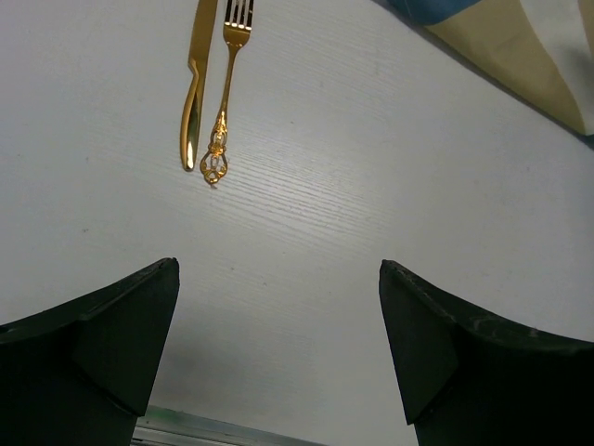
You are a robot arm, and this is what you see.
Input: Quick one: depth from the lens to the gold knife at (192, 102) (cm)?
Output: 34.7 centimetres
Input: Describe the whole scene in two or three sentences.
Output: A pale, whitish-grey surface is seen from above, with a gold knife and a gold fork with an ornate handle lying side by side near the top left. A patterned cloth in blue, tan and white covers the top right corner. Two dark gripper jaws reach in from the bottom left and bottom right, with nothing between them.
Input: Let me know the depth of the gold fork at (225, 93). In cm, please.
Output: 35.4 centimetres
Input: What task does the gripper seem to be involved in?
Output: It seems to be handling or arranging cutlery on a table.
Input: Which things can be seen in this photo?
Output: Gold knife, gold fork, patterned cloth, pale tabletop, black gripper jaws
